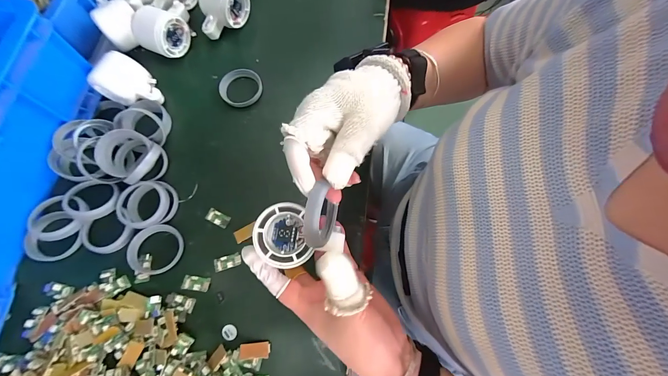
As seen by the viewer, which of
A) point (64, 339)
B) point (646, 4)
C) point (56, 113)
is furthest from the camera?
point (56, 113)

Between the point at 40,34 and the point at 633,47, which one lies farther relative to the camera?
the point at 40,34

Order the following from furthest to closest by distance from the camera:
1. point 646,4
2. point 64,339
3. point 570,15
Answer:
1. point 64,339
2. point 570,15
3. point 646,4

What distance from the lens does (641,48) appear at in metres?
0.173

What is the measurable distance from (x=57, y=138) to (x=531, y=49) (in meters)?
0.542

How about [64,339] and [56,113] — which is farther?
[56,113]

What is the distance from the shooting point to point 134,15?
1.330 feet

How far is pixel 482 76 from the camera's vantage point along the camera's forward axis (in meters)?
0.358

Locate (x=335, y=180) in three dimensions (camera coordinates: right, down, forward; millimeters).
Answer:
(1, -6, 225)

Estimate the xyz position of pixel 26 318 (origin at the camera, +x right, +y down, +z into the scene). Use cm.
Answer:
(-36.1, 15.3, 33.2)

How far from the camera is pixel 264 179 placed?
386 millimetres

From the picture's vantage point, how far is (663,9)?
168mm

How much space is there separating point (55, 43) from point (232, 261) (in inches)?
13.68

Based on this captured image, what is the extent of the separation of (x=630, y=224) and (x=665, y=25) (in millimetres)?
119

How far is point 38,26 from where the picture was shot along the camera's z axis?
0.324m

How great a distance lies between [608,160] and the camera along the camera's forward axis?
0.580ft

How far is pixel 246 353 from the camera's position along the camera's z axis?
306 mm

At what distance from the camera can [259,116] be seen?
0.417 meters

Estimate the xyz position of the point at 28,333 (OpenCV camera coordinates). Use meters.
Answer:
(-0.351, 0.167, 0.325)

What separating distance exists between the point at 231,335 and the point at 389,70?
1.067 ft

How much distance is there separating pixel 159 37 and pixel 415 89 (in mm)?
364

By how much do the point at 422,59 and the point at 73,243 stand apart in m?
0.463

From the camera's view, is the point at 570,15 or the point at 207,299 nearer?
the point at 570,15
